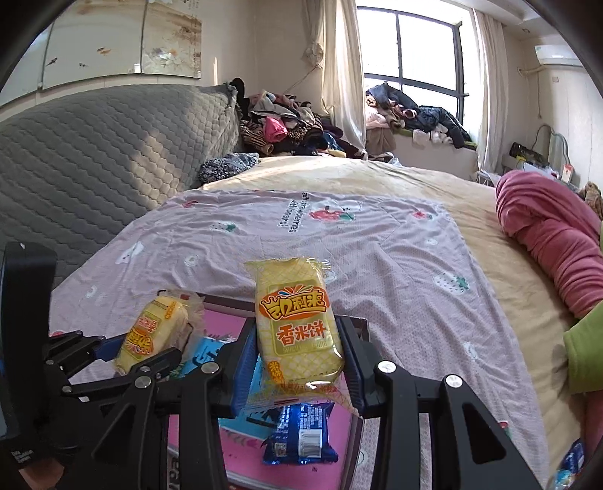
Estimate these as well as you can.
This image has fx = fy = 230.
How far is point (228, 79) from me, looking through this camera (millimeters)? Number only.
1470
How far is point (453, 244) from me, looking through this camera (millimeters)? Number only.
466
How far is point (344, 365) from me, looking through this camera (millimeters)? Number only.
93
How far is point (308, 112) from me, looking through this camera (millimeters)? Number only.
1638
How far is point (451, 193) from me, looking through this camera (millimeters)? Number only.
841
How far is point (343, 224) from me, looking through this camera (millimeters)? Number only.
551
